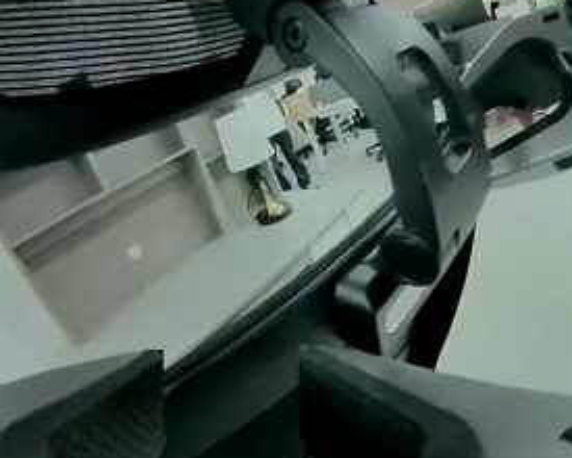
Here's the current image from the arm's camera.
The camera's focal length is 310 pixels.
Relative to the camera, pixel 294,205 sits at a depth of 113 cm.
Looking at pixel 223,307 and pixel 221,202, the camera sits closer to pixel 223,307.
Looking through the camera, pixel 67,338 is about 73 cm away.
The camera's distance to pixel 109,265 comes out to 88 cm.
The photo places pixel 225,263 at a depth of 92 cm.
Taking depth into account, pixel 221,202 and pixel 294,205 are 26 cm apart.
